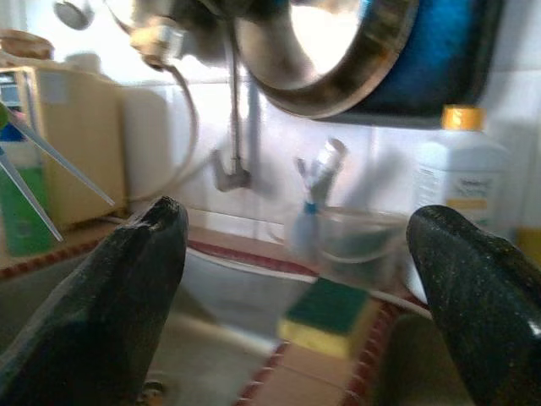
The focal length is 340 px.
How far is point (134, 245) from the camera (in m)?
0.070
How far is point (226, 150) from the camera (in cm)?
61.2
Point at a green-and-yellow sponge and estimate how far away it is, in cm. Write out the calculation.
Location: (330, 321)
Edges: (293, 305), (368, 330)
Size in pixels = sqrt((368 - 293)**2 + (330 - 305)**2) = 79 px
Actual size ~ 8.0 cm
Distance from the camera = focal length * actual size / size in pixels = 340 * 8.0 / 79 = 34.4 cm
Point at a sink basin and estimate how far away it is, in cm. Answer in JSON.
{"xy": [218, 334], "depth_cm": 57.2}
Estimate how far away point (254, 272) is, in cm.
50.9
